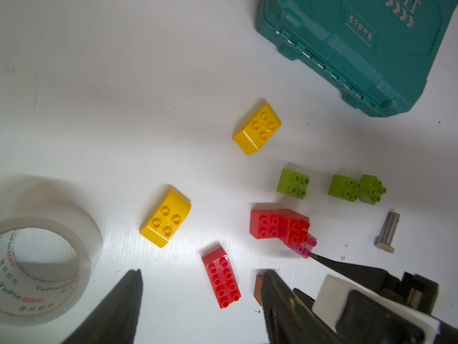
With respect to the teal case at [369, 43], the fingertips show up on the left side of the frame.
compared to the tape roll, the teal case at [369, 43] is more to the right in this shot.
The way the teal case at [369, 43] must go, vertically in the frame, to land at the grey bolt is down.
